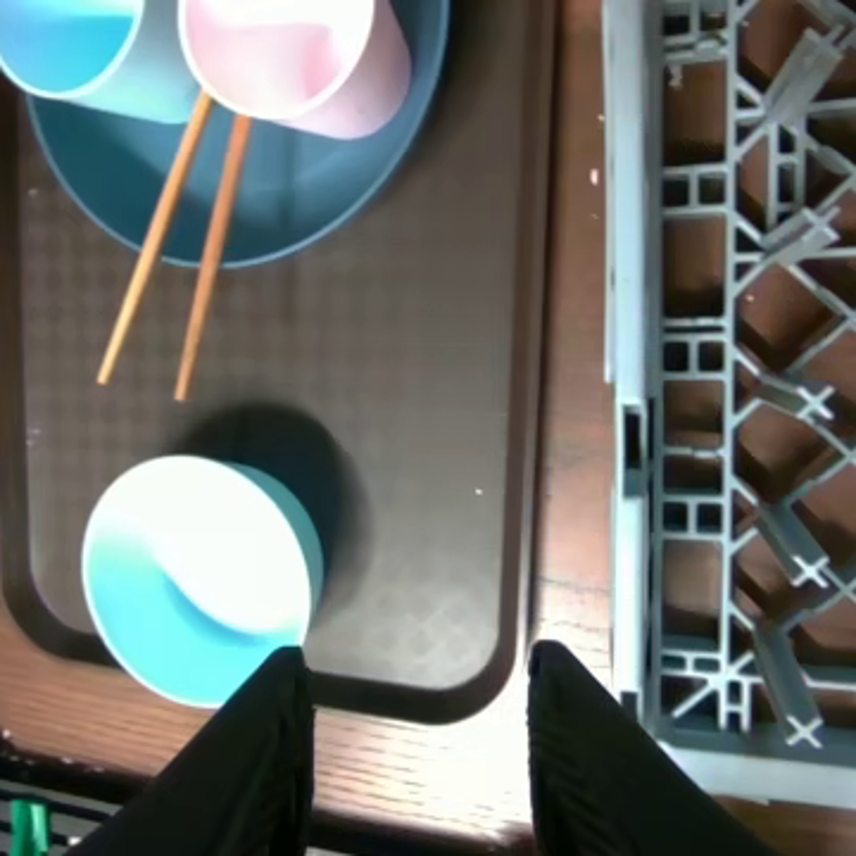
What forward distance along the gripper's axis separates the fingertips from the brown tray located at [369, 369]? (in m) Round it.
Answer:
around 0.28 m
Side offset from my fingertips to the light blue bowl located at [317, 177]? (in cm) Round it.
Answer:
4 cm left
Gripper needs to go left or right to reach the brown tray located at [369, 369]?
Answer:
left
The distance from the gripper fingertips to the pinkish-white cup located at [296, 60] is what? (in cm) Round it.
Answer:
around 31 cm
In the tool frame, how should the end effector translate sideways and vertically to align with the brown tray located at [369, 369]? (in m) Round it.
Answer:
0.02 m left and 0.06 m down
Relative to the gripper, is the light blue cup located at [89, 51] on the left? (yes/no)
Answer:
yes
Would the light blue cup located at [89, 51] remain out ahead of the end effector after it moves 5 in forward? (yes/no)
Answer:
yes
